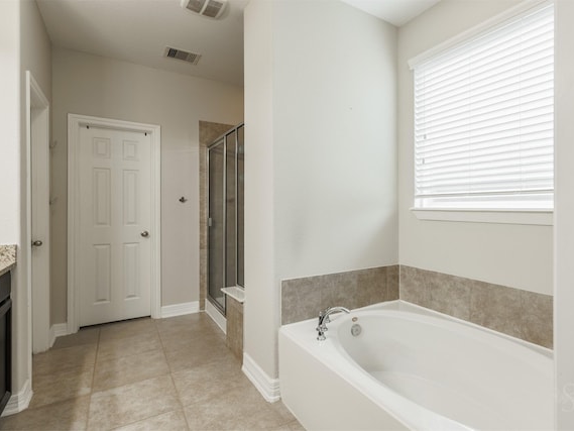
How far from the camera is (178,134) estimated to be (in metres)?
3.47

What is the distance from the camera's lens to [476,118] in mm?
2013

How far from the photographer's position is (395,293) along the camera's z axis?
2489 millimetres

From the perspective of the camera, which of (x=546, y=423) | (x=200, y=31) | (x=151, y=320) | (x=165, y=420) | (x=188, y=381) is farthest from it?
(x=151, y=320)

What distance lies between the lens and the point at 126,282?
129 inches

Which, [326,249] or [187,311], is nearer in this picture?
[326,249]

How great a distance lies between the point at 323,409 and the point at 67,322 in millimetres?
2574

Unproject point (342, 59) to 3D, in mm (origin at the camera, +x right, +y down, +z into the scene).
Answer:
(377, -1060, 2200)

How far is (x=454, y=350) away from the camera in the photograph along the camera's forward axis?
1837 mm

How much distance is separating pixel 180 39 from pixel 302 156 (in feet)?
5.71

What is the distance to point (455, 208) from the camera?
210 centimetres

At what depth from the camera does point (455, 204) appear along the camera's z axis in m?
2.16

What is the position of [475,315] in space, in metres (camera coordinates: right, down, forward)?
(1.16, 0.62, 2.00)

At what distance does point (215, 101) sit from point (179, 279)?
201 cm

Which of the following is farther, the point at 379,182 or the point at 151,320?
the point at 151,320

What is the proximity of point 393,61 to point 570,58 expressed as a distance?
231 cm

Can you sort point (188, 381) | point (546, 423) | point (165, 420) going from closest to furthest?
point (546, 423), point (165, 420), point (188, 381)

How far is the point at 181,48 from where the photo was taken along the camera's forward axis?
2.99 meters

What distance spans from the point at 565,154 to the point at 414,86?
2202mm

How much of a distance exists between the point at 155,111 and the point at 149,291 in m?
1.86

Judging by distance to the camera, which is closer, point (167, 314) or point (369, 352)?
point (369, 352)

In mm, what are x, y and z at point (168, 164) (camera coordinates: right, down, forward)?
(-1238, -541, 3414)

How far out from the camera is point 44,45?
2.61 meters
